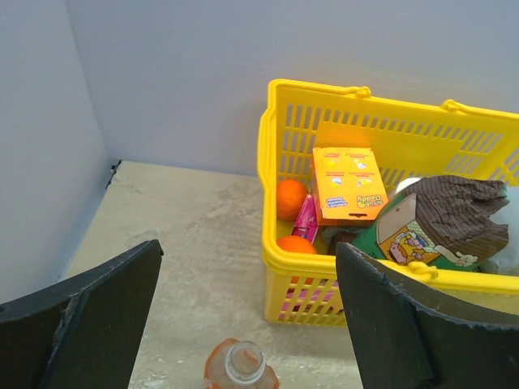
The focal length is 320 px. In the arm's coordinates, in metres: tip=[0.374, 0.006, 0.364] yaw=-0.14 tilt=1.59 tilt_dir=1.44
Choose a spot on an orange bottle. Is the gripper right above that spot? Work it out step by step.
Orange bottle: at (237, 365)
Spot straight below the gripper: (232, 346)
Error right in the picture ~ 0.005 m
Error up in the picture ~ -0.013 m
Picture right, in the arm's axes = (cos(yaw), sin(yaw)) = (cos(-0.14), sin(-0.14)) = (0.990, -0.140)
Picture up, in the arm's axes = (-sin(yaw), cos(yaw)) = (0.140, 0.990)
Move = error right * picture right + error up * picture up = 0.005 * (0.990, -0.140) + (-0.013) * (0.140, 0.990) = (0.003, -0.014) m
Goal = tip + move = (0.374, 0.006) + (0.003, -0.014) = (0.377, -0.008) m
Length of the move = sqrt(0.003**2 + (-0.014)**2) = 0.014 m
Lined up (within 0.02 m)? 0.014 < 0.02, so yes
